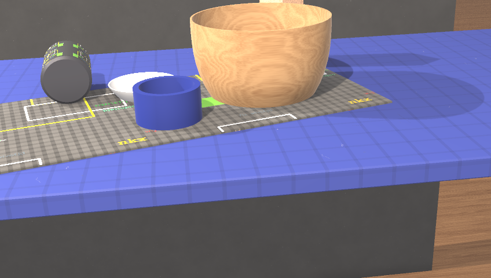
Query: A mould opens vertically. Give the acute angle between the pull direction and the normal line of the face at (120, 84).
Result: 53°.
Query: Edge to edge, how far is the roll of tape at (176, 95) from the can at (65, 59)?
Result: 10 cm.
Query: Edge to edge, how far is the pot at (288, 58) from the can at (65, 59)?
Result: 16 cm.
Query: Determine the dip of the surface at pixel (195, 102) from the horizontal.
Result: 90°.
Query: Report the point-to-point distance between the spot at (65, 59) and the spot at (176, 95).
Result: 21 cm.
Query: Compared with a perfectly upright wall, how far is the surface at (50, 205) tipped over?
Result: 0°.
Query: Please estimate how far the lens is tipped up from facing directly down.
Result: 68°.
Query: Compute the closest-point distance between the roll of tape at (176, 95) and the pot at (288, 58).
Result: 3 cm.
